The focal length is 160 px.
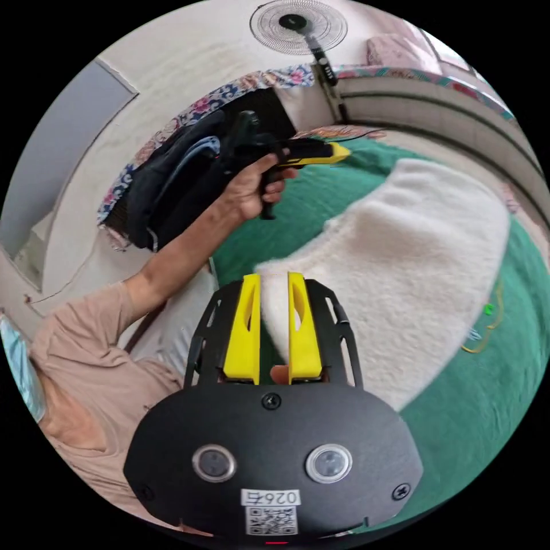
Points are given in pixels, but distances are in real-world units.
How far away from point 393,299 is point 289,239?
0.901ft

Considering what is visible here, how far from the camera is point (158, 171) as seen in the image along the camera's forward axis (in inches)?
14.79

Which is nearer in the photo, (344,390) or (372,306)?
(344,390)

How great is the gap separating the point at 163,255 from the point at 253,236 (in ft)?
0.86

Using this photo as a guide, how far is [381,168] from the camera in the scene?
1.228 ft

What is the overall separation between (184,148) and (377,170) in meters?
0.62

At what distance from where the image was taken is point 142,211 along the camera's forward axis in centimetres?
42.0

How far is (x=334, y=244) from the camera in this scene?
0.29 meters

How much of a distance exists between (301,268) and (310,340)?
232mm

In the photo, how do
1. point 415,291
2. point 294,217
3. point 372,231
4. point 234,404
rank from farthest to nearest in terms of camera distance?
point 294,217 > point 372,231 > point 415,291 > point 234,404

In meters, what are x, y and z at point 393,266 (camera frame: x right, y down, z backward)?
(0.197, -0.021, -0.231)

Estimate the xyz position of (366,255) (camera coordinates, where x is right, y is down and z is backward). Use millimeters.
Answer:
(157, -40, -258)

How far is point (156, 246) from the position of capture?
20.73 inches

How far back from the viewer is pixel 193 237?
287 mm

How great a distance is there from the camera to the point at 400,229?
24.5 cm

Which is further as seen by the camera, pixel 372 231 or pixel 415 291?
pixel 372 231

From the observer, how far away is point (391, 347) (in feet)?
0.58

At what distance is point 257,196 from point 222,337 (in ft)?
0.81

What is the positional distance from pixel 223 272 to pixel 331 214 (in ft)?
1.11

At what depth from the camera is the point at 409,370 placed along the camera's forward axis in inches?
5.89

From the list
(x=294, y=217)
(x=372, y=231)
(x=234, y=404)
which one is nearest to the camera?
(x=234, y=404)

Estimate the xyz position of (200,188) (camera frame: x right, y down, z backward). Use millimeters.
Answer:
(-264, -305, -464)

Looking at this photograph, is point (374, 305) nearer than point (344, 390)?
No
